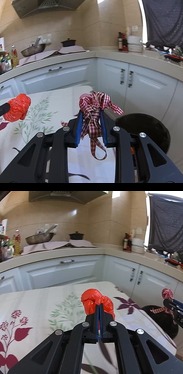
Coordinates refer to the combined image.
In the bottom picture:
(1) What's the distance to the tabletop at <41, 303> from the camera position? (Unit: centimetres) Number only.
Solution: 31.1
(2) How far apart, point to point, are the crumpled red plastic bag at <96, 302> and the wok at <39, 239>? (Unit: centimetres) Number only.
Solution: 79.0
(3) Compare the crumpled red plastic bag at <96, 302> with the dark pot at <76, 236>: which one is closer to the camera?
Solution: crumpled red plastic bag
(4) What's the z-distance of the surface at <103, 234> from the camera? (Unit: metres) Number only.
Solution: 0.948
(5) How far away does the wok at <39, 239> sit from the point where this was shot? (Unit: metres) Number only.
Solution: 0.598
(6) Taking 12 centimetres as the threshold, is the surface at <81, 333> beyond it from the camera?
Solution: no
